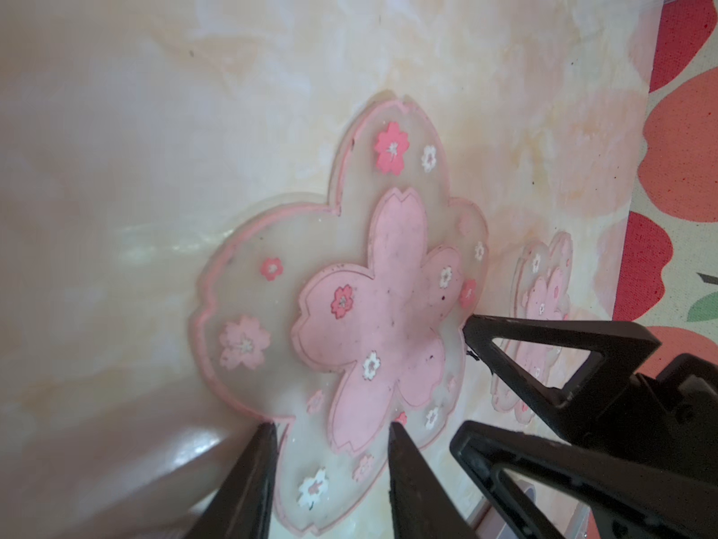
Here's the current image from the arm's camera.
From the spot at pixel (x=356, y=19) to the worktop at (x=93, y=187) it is 8.8 cm.
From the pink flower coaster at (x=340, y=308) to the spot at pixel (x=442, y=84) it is 9.7 cm.
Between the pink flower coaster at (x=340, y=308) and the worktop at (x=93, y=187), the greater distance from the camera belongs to the pink flower coaster.
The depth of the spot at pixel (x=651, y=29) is 38.5 cm.
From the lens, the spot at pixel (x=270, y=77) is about 7.8 cm away.
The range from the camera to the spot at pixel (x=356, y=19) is 9.5 cm.
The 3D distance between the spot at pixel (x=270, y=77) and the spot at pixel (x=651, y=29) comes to 52.4 cm.
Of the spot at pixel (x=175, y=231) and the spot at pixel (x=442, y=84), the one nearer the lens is the spot at pixel (x=175, y=231).
